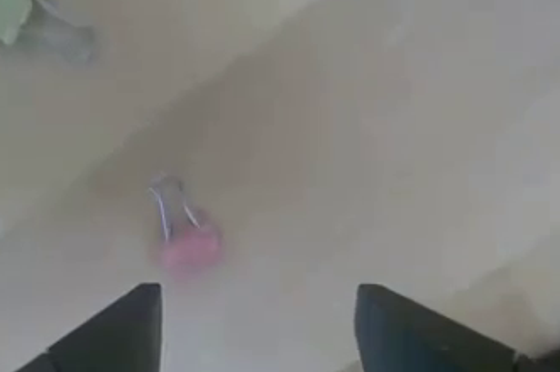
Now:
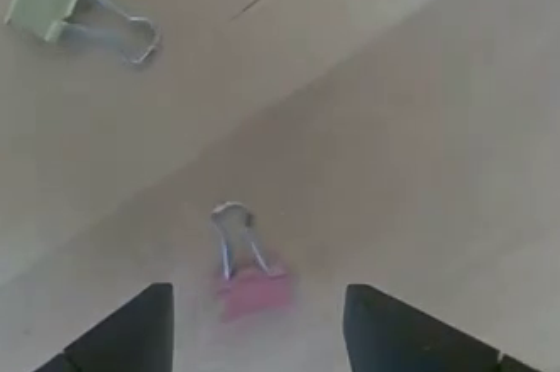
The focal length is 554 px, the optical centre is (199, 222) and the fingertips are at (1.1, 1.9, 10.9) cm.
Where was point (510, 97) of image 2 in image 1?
[389, 72]
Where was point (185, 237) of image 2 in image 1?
[128, 205]
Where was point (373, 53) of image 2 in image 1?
[273, 41]
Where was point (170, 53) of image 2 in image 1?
[108, 51]
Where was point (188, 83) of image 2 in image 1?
[124, 75]
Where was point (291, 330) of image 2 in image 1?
[225, 279]
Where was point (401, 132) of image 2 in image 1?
[302, 106]
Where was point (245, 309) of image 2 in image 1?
[184, 262]
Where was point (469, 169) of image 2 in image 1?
[360, 134]
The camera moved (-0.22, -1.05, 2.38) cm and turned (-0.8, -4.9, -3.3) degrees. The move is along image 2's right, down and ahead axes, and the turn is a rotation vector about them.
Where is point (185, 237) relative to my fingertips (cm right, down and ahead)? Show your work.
In image 1: (128, 205)
Lens distortion: small
Corrected for the turn = (128, 205) rotated by (0.8, 4.9, 3.3) degrees = (177, 195)
Shift in y = 195 − 237 = -42 px
Pixels from centre = 195 − 222 = -27 px
Depth = (focal length × move down − pixels from centre × move ahead) / shift = (554 × (-1.05) − (-27) × 2.38) / (-42) = (-581.7 − (-64.26)) / (-42) = -517.44 / (-42) = 12.3 cm
Right of the camera = (x − centre x) × depth / focal length = (185 − 199) × 12.3 / 554 = -0.3 cm
Down from the camera = (y − centre y) × depth / focal length = (237 − 222) × 12.3 / 554 = 0.3 cm
Offset = (right, down, depth) − fingertips = (-0.3, 0.3, 12.3) − (1.1, 1.9, 10.9) = (-1.4, -1.6, 1.4) cm
Between the fingers? no
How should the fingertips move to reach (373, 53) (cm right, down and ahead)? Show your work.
In image 1: (273, 41)
Lens distortion: small
Corrected for the turn = (273, 41) rotated by (0.8, 4.9, 3.3) degrees = (333, 35)
Shift in x = 333 − 373 = -40 px
Pixels from centre = 333 − 199 = 134 px
Depth = (focal length × move right − pixels from centre × move ahead) / shift = (554 × (-0.22) − 134 × 2.38) / (-40) = (-121.88 − 318.92) / (-40) = -440.8 / (-40) = 11.0 cm
Right of the camera = (x − centre x) × depth / focal length = (373 − 199) × 11.0 / 554 = 3.5 cm
Down from the camera = (y − centre y) × depth / focal length = (53 − 222) × 11.0 / 554 = -3.4 cm
Offset = (right, down, depth) − fingertips = (3.5, -3.4, 11.0) − (1.1, 1.9, 10.9) = (2.4, -5.3, 0.1) cm
Between the fingers? no
